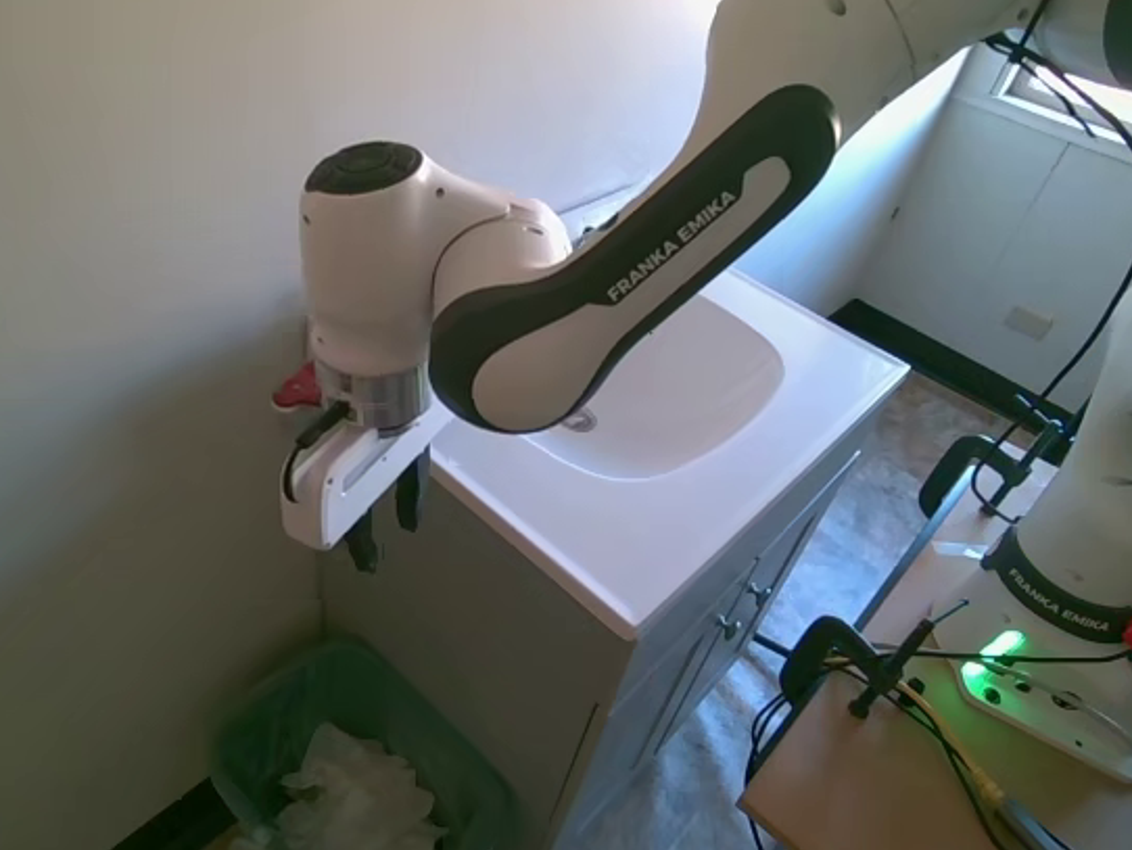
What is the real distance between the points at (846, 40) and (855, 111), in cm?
3.8
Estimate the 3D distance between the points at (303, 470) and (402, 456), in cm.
10.7
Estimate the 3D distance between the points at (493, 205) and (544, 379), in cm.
13.1
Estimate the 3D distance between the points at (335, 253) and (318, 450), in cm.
13.9
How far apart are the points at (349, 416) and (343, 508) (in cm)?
6.9
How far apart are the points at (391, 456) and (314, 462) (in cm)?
8.6
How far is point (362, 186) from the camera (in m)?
0.480
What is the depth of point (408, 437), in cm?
64.7
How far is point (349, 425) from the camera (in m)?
0.586
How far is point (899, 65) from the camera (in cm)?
44.2
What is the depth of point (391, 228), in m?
0.489
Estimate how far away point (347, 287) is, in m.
0.508
